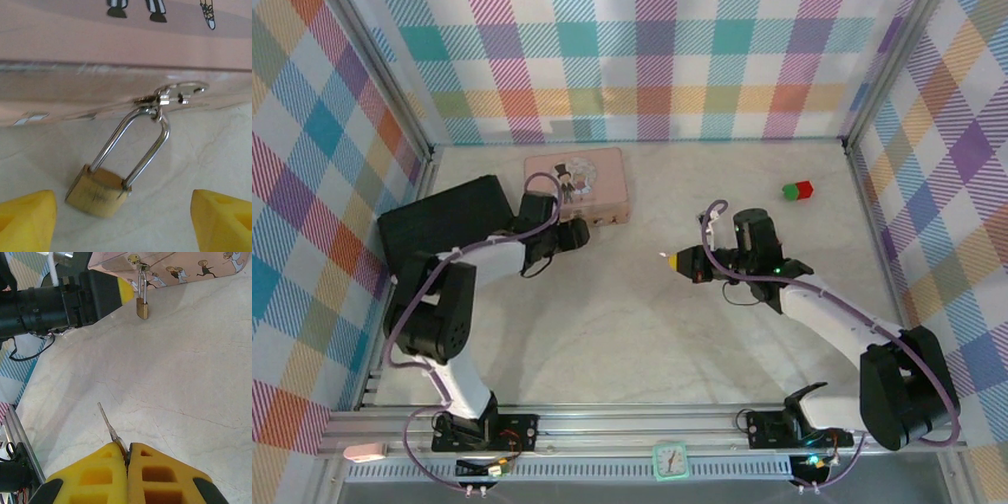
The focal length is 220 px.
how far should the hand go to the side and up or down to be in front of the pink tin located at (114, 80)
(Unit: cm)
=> 0.3 cm to the left and 5.4 cm up
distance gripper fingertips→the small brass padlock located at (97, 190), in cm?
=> 2.7 cm
